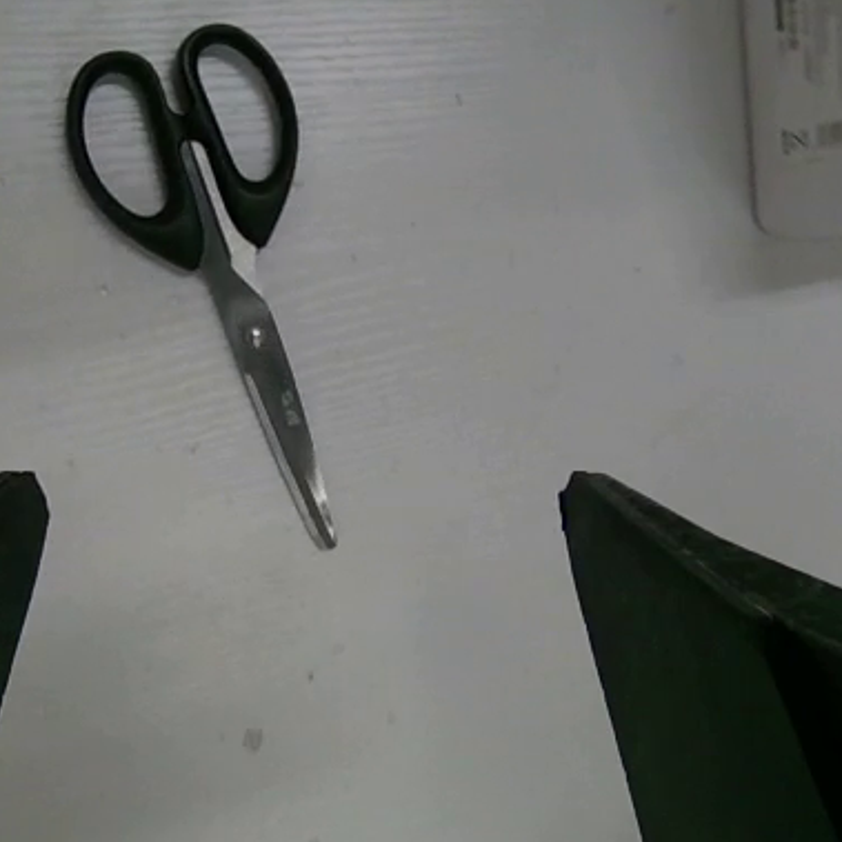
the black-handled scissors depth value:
25.1 cm
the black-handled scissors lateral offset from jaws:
2.7 cm left
